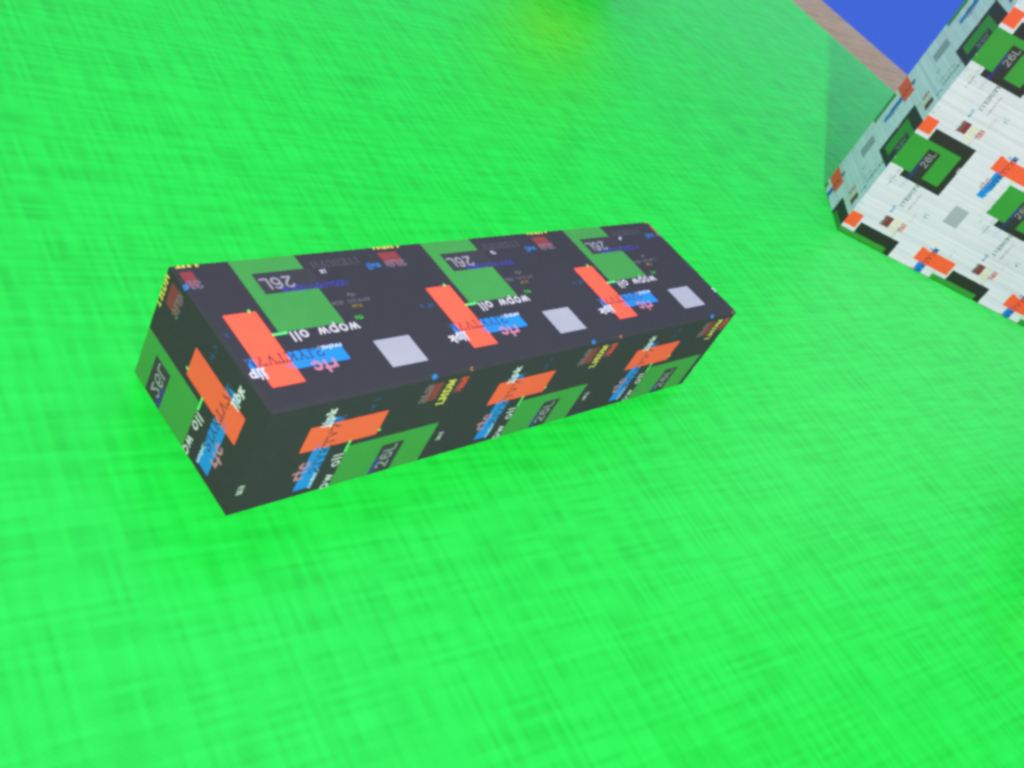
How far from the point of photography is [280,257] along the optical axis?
26.8cm

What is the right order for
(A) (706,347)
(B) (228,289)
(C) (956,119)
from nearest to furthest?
(B) (228,289)
(A) (706,347)
(C) (956,119)

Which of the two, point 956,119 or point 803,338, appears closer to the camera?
point 803,338

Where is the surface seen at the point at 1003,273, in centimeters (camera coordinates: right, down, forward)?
(26.8, -6.0, 57.4)

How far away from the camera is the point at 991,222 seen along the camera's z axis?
55.7 centimetres

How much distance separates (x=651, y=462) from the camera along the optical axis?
13.45 inches

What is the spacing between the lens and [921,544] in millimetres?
380

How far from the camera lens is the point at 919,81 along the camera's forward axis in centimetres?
55.2

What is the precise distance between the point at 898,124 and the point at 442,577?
0.406 meters

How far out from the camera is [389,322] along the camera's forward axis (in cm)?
26.9

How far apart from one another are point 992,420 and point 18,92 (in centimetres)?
42.0

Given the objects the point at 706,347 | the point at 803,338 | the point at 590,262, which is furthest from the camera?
the point at 803,338

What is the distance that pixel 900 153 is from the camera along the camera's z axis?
0.540 meters

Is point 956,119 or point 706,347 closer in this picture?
point 706,347

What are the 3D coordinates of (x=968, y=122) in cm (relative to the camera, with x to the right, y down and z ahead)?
(22.8, -13.1, 52.6)

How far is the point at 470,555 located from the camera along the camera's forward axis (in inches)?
10.87

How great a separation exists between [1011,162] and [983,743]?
13.06 inches

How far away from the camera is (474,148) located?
445 millimetres

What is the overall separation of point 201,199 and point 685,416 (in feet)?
0.583

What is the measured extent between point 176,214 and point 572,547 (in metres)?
0.157

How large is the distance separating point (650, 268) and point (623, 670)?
14.2 centimetres

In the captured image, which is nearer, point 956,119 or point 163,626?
point 163,626

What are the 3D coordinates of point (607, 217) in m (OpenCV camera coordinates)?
(0.041, -0.072, 0.455)
